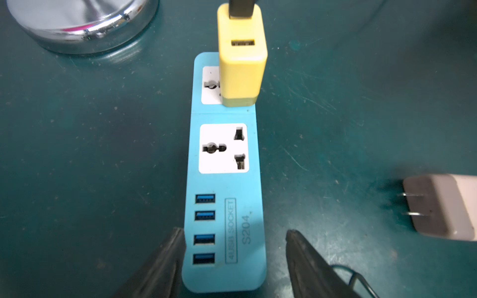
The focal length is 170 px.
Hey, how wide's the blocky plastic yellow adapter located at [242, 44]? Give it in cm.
2.5

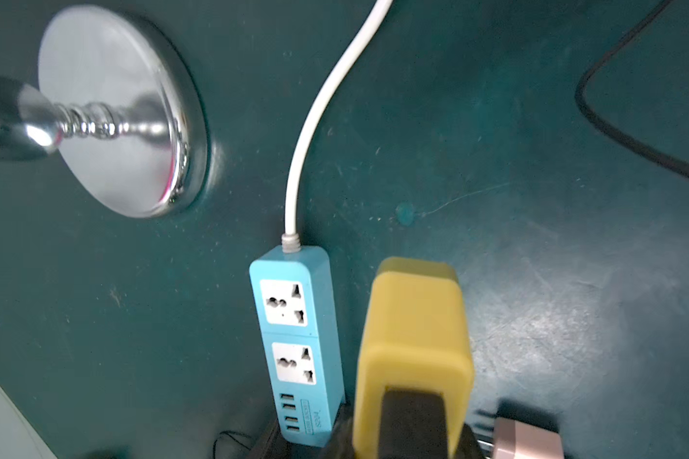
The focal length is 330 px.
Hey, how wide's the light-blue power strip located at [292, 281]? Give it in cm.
5.7

